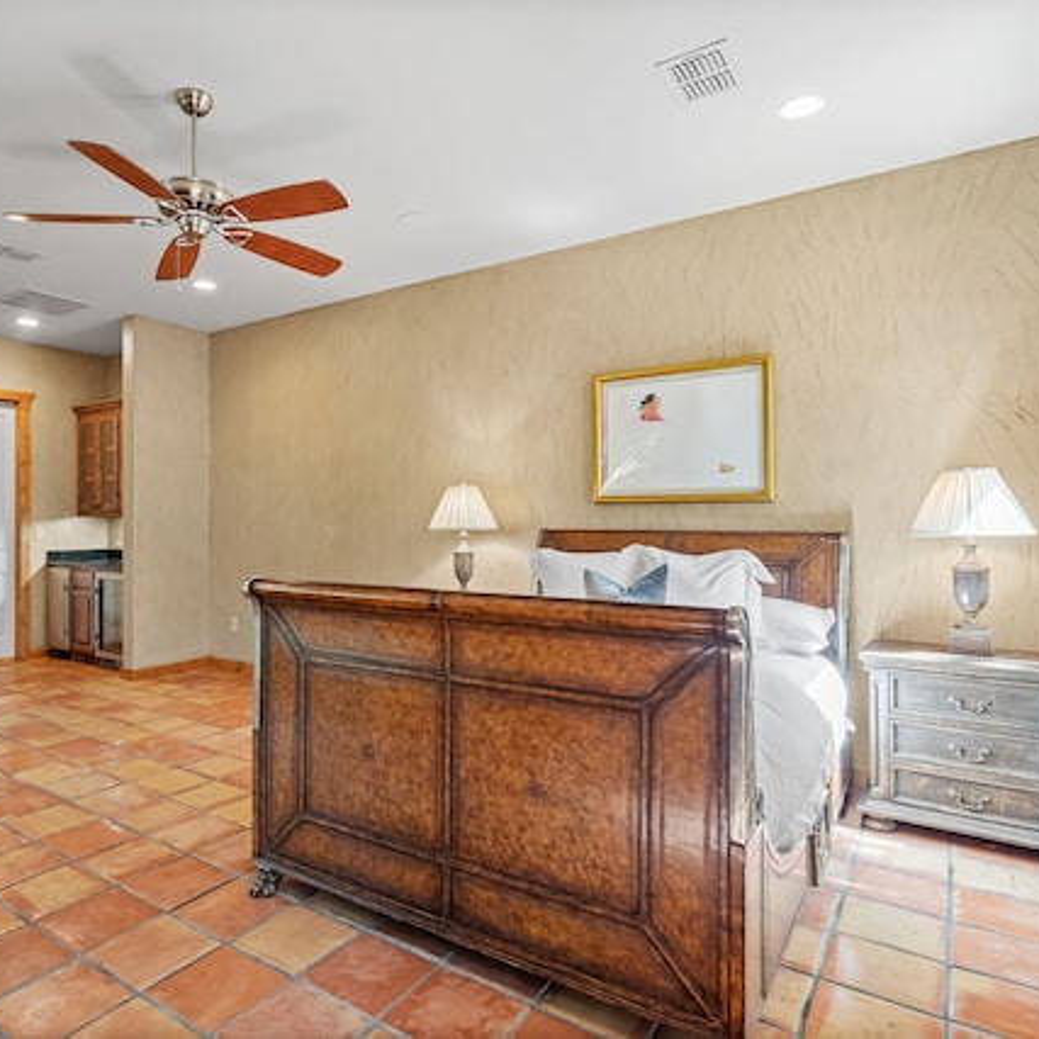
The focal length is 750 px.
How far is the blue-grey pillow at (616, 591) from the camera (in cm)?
326.6
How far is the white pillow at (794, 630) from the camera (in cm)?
315.4
